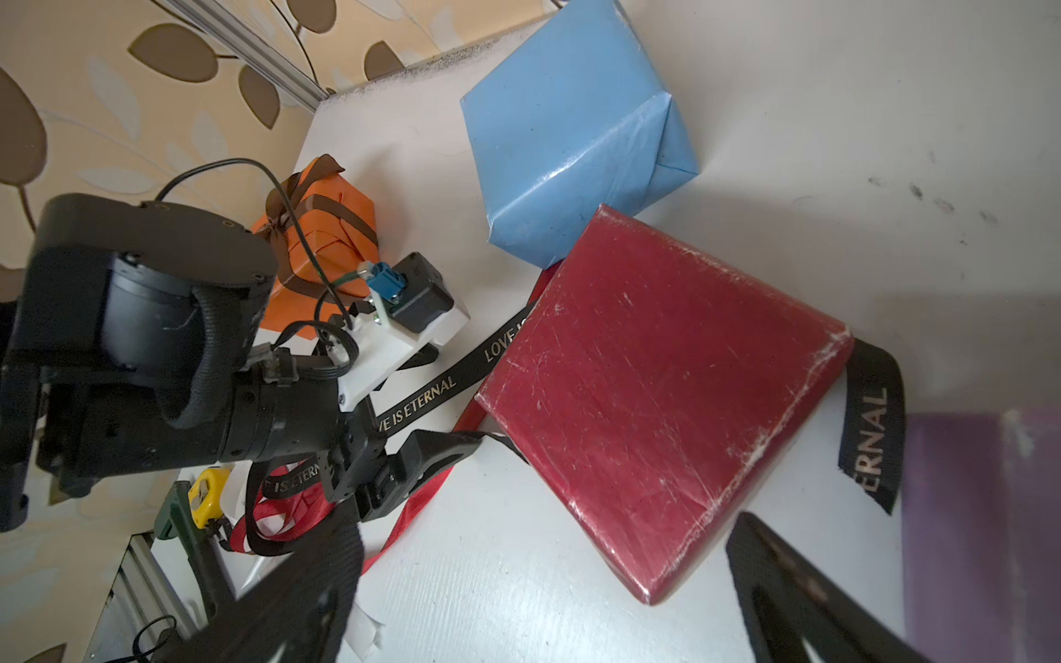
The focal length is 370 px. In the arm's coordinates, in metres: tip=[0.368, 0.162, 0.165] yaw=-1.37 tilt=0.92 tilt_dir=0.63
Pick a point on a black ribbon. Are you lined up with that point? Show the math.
Black ribbon: at (424, 395)
Where the gripper would land if it went straight down: (631, 509)
Error right in the picture ≈ -0.209 m
Error up in the picture ≈ 0.073 m
Picture right, in the arm's axes = (cos(yaw), sin(yaw)) = (cos(-1.37), sin(-1.37)) = (0.199, -0.980)
Picture up, in the arm's axes = (-sin(yaw), cos(yaw)) = (0.980, 0.199)
Move = error right * picture right + error up * picture up = -0.209 * (0.199, -0.980) + 0.073 * (0.980, 0.199) = (0.030, 0.219) m
Target = tip + move = (0.368, 0.162) + (0.030, 0.219) = (0.398, 0.381) m
Length of the move = sqrt(0.030^2 + 0.219^2) = 0.221 m
Lined up (within 0.02 m)? 0.221 >= 0.02, so no
